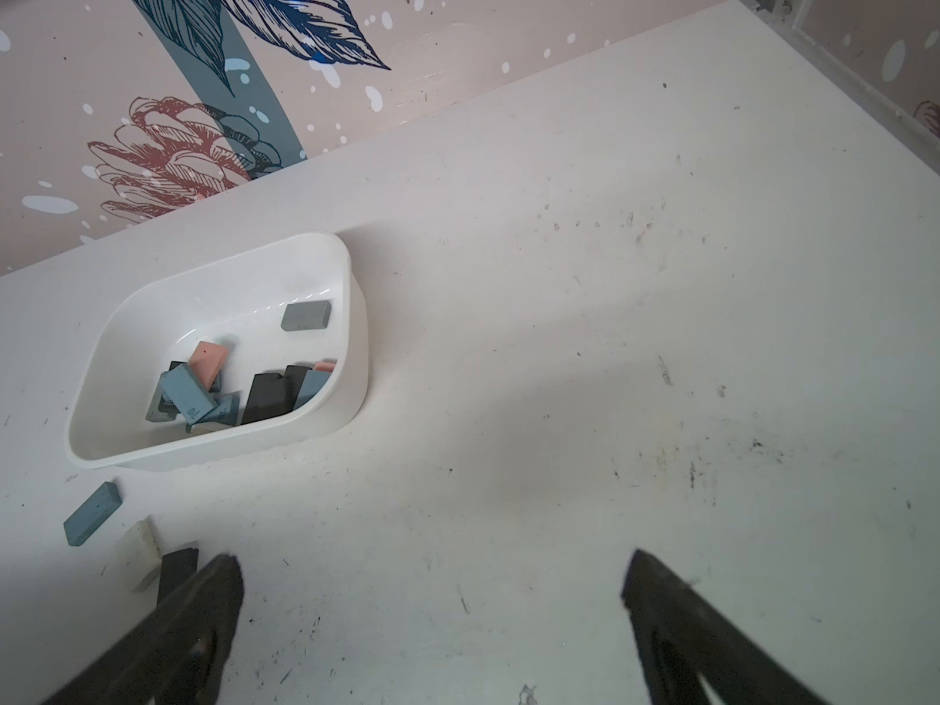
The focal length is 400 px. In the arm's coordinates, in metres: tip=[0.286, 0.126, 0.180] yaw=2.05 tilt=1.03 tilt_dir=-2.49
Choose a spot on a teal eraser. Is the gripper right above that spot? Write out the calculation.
Teal eraser: pixel (195, 402)
Going straight down, the gripper lands at: (507, 593)
Offset right in the image ≈ -0.250 m
Offset up in the image ≈ 0.130 m
Image right, in the arm's axes = (cos(yaw), sin(yaw)) = (cos(2.05), sin(2.05)) = (-0.461, 0.887)
Image up, in the arm's axes = (-sin(yaw), cos(yaw)) = (-0.887, -0.461)
Move = offset right × image right + offset up × image up = -0.250 × (-0.461, 0.887) + 0.130 × (-0.887, -0.461) = (0.000, -0.282) m
New position = tip + move = (0.286, 0.126) + (0.000, -0.282) = (0.286, -0.156) m
Length of the move = √(0.000² + (-0.282)²) = 0.282 m
Lined up (within 0.02 m)? 0.282 ≥ 0.02, so no
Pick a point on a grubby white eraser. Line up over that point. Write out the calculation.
Grubby white eraser: pixel (136, 549)
Going straight down, the gripper lands at: (507, 593)
Offset right in the image ≈ -0.285 m
Offset up in the image ≈ 0.025 m
Image right, in the arm's axes = (cos(yaw), sin(yaw)) = (cos(2.05), sin(2.05)) = (-0.461, 0.887)
Image up, in the arm's axes = (-sin(yaw), cos(yaw)) = (-0.887, -0.461)
Move = offset right × image right + offset up × image up = -0.285 × (-0.461, 0.887) + 0.025 × (-0.887, -0.461) = (0.109, -0.264) m
New position = tip + move = (0.286, 0.126) + (0.109, -0.264) = (0.395, -0.138) m
Length of the move = √(0.109² + (-0.264)²) = 0.286 m
Already lined up (within 0.02 m)? 0.286 ≥ 0.02, so no
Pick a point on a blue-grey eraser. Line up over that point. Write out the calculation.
Blue-grey eraser: pixel (105, 500)
Going straight down, the gripper lands at: (507, 593)
Offset right in the image ≈ -0.337 m
Offset up in the image ≈ 0.062 m
Image right, in the arm's axes = (cos(yaw), sin(yaw)) = (cos(2.05), sin(2.05)) = (-0.461, 0.887)
Image up, in the arm's axes = (-sin(yaw), cos(yaw)) = (-0.887, -0.461)
Move = offset right × image right + offset up × image up = -0.337 × (-0.461, 0.887) + 0.062 × (-0.887, -0.461) = (0.100, -0.328) m
New position = tip + move = (0.286, 0.126) + (0.100, -0.328) = (0.386, -0.202) m
Length of the move = √(0.100² + (-0.328)²) = 0.343 m
Already lined up (within 0.02 m)? 0.343 ≥ 0.02, so no
